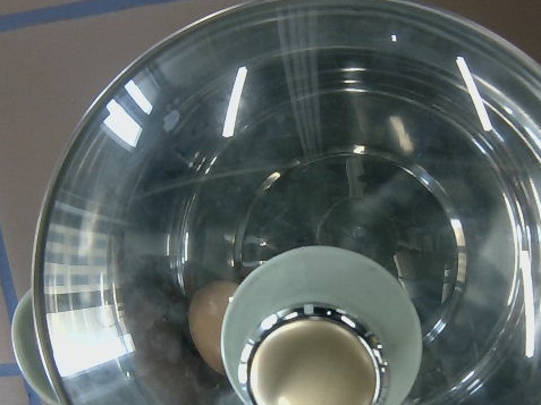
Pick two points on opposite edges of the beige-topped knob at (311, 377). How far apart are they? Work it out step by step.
True size: about 3.6 cm
Edge pixels: (250, 377), (375, 377)
Size in pixels = 375 - 250 = 125 px
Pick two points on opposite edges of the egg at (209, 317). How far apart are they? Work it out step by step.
True size: about 4.2 cm
Edge pixels: (203, 359), (215, 282)
Size in pixels = sqrt((215 - 203)^2 + (359 - 282)^2) = 78 px
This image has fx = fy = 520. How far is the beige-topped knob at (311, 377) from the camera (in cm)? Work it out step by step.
Distance from the camera = focal length * true size / size in pixels = 520 * 3.6 / 125 = 15.0 cm
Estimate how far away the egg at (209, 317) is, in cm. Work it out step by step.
Distance from the camera = focal length * true size / size in pixels = 520 * 4.2 / 78 = 28.0 cm
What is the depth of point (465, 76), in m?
0.204
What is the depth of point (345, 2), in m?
0.189
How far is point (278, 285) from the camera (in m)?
0.164
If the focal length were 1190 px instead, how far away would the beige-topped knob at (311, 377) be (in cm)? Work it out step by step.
Distance from the camera = focal length * true size / size in pixels = 1190 * 3.6 / 125 = 34.3 cm
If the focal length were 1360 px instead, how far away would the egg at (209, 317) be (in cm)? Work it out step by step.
Distance from the camera = focal length * true size / size in pixels = 1360 * 4.2 / 78 = 73.2 cm
